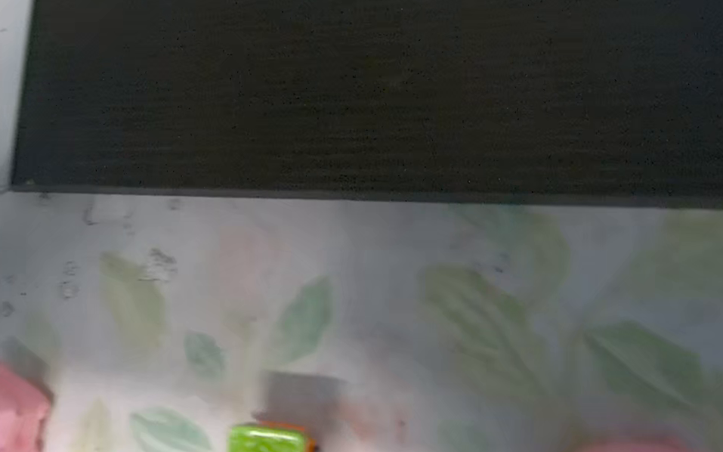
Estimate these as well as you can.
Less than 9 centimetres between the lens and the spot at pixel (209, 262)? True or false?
False

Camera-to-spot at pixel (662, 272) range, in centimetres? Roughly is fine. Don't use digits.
Nineteen centimetres

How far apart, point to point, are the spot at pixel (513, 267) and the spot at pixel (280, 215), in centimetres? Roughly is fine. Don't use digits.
Nine centimetres

